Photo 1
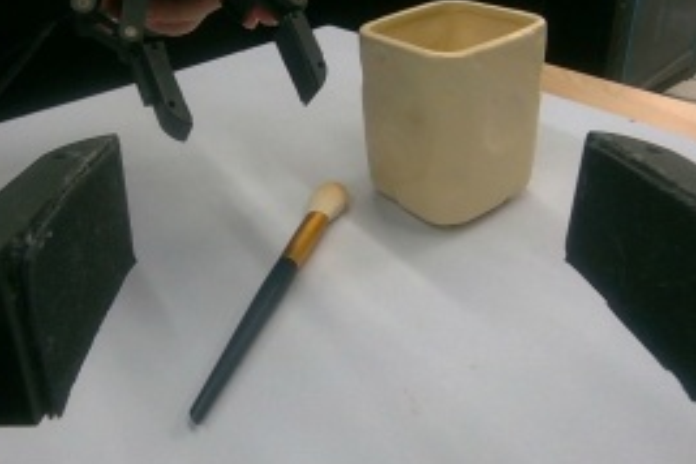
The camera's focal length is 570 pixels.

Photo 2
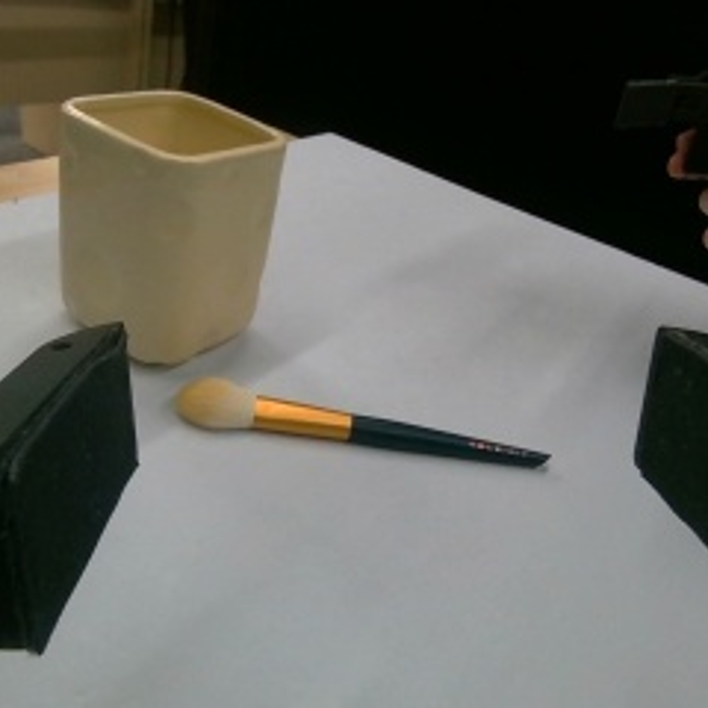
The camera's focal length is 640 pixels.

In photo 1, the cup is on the right.
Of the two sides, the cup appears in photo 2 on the left.
